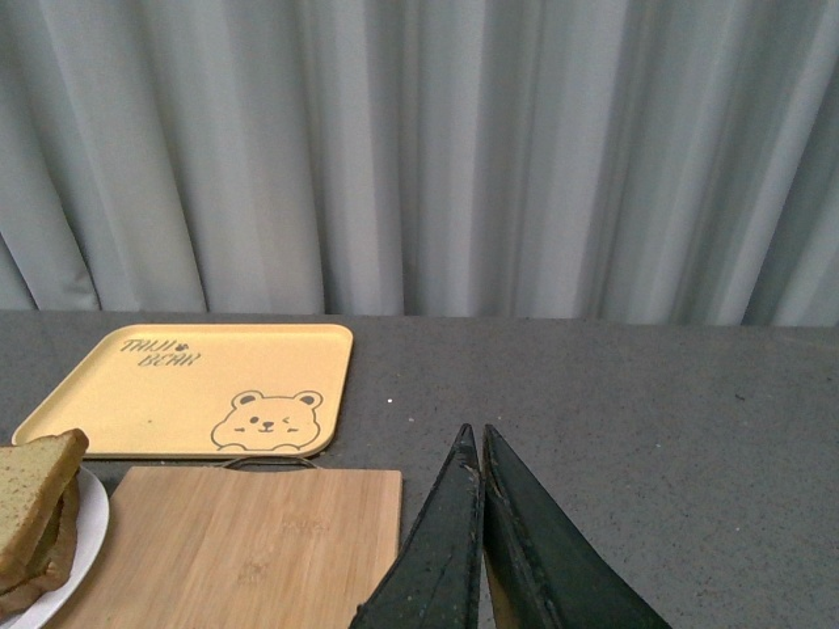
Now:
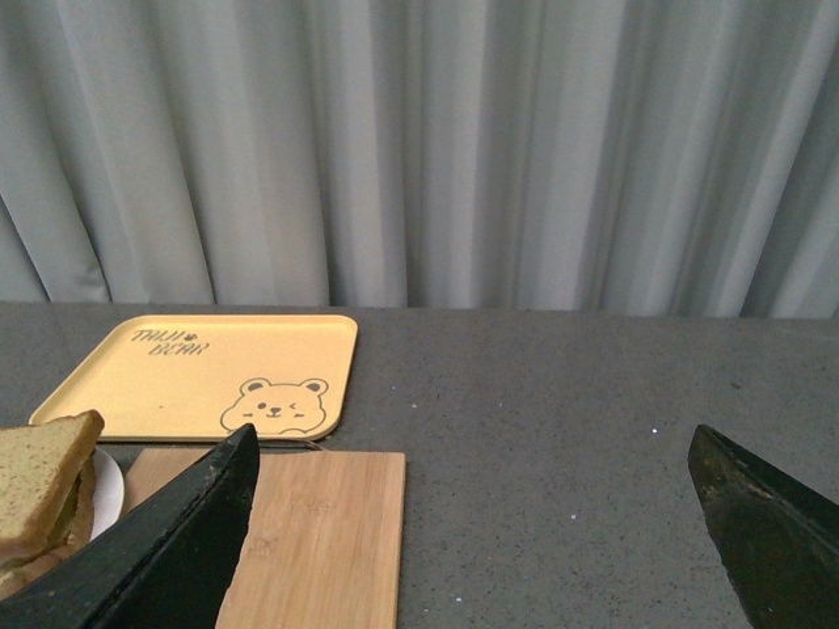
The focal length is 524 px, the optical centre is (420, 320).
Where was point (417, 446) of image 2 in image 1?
[414, 462]
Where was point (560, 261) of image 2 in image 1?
[560, 268]
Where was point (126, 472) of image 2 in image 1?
[112, 492]
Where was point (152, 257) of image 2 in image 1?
[142, 265]
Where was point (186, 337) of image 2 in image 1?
[177, 347]
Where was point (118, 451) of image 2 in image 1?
[105, 469]
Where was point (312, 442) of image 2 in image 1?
[305, 459]
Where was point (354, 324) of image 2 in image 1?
[349, 333]
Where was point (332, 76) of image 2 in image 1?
[326, 80]
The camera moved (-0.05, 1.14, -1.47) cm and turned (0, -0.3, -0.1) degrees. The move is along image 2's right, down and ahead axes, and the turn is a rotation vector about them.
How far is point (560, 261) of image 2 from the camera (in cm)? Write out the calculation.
Match in image 1: (560, 268)
Lens distortion: small
With the camera's turn undone = (560, 268) rotated by (0, 0.3, 0.1) degrees = (563, 268)
Shift in y = 268 - 261 = 7 px, too small to triangulate
Depth ≈ 69.4 cm
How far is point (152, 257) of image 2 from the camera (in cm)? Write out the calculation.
Match in image 1: (142, 265)
Lens distortion: small
With the camera's turn undone = (142, 265) rotated by (0, 0.3, 0.1) degrees = (146, 265)
Shift in y = 265 - 257 = 8 px, too small to triangulate
Depth ≈ 68.5 cm
